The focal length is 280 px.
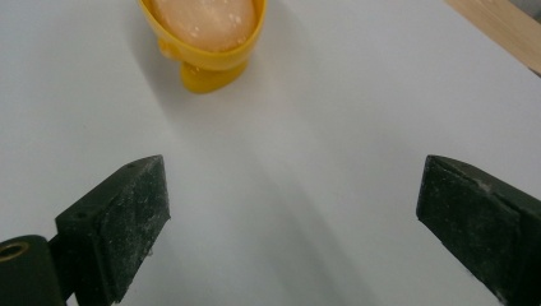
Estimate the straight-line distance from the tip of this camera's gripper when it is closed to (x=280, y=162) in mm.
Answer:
53

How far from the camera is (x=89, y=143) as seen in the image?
163mm

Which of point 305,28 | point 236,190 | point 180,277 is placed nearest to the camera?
point 180,277

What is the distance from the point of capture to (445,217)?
8.1 cm

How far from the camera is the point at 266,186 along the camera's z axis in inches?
6.23

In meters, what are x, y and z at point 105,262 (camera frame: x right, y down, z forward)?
(-0.037, 0.025, 0.062)

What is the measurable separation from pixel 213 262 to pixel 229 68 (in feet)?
0.343

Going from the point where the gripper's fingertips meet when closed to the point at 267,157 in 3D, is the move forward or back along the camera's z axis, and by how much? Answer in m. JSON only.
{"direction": "forward", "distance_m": 0.054}

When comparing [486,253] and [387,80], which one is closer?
[486,253]

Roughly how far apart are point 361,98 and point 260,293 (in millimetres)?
136

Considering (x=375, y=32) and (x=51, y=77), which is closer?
(x=51, y=77)

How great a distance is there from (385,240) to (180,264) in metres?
0.108

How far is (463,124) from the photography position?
18.5 cm

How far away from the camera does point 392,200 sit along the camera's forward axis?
15.9 centimetres

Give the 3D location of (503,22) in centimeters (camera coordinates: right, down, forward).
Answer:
(19.9, -11.1, 23.5)

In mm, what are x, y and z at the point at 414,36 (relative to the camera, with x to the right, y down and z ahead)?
(114, -92, 218)

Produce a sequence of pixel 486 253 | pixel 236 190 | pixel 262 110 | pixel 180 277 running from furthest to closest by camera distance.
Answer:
pixel 262 110
pixel 236 190
pixel 180 277
pixel 486 253

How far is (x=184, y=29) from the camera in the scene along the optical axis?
147 millimetres

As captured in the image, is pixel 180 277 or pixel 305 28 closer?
pixel 180 277

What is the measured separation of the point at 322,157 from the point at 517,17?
0.231 metres

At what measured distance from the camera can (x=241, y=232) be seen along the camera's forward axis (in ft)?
0.481

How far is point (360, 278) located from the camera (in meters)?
0.140

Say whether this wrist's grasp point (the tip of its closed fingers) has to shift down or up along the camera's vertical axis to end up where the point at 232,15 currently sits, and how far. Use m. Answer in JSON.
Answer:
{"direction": "up", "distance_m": 0.082}

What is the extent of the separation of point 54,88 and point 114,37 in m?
0.054

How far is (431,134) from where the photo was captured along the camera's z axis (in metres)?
0.180

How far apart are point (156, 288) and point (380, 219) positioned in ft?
0.399

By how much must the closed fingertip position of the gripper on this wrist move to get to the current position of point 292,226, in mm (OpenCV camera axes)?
(3, 33, 37)
